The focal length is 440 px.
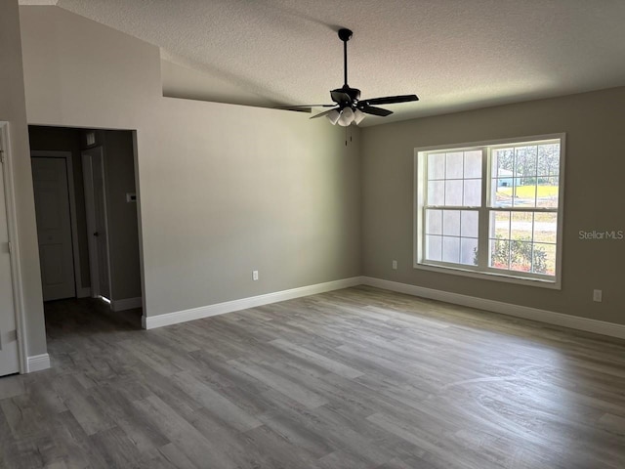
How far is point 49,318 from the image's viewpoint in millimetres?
5508

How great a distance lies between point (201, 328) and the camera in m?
4.97

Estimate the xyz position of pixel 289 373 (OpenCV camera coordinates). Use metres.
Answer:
(-0.19, 1.18, 3.73)

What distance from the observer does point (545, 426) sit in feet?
9.27

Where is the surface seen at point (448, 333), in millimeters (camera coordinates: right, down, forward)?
(1438, 1047, 4656)

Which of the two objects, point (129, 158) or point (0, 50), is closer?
point (0, 50)

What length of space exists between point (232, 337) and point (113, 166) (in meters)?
2.88

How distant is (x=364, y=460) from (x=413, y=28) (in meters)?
3.28

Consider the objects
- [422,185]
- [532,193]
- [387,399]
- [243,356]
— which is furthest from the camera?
[422,185]

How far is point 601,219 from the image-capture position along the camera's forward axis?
179 inches

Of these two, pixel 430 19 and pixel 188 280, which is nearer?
pixel 430 19

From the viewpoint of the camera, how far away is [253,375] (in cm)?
370

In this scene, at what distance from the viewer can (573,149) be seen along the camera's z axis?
467 cm

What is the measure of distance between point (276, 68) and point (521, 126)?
2.89m

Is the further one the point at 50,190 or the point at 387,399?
the point at 50,190

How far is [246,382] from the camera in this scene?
3.58 meters

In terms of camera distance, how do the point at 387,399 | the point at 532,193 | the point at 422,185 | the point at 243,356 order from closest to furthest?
the point at 387,399 → the point at 243,356 → the point at 532,193 → the point at 422,185

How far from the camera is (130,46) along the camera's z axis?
15.4 feet

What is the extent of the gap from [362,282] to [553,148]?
11.2ft

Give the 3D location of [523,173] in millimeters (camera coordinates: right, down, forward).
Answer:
(2493, -720, 5199)

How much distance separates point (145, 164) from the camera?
192 inches

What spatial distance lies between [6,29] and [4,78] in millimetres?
391

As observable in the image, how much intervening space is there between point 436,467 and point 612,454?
1.04 metres
